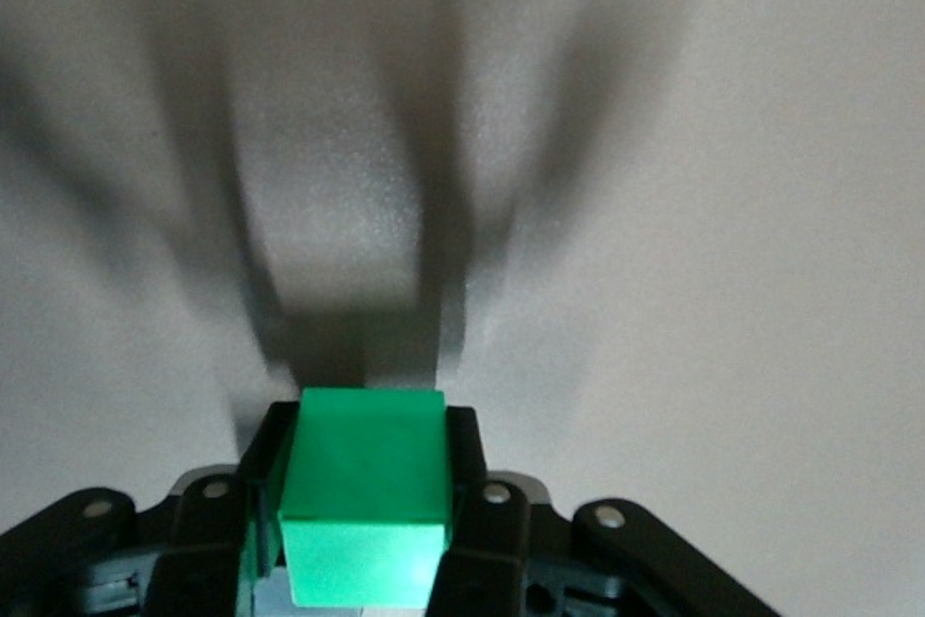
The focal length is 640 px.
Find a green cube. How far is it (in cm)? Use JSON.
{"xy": [363, 516], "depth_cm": 12.0}
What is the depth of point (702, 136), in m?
0.122
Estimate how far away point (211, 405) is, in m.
0.165
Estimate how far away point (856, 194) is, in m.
0.130
